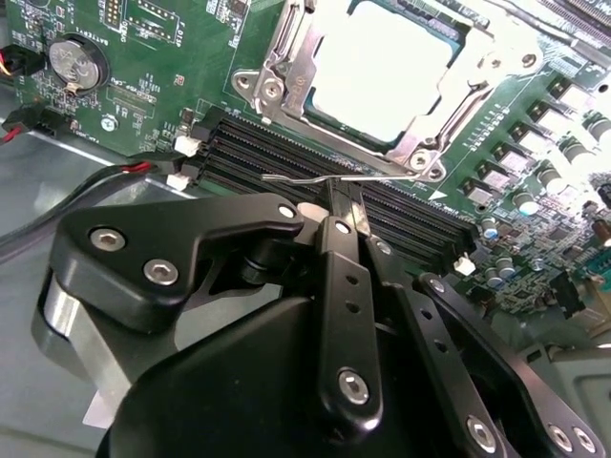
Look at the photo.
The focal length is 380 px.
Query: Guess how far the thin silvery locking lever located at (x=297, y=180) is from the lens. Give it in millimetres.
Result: That's 179mm.
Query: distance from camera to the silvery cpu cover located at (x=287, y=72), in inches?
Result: Its depth is about 5.7in.
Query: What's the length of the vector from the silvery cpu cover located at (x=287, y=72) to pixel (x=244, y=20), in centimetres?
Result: About 2.4cm.
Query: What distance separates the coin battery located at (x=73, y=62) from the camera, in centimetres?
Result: Close to 15.3cm.
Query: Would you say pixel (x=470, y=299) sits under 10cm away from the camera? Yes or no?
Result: no
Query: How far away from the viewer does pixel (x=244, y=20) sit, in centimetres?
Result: About 14.0cm.
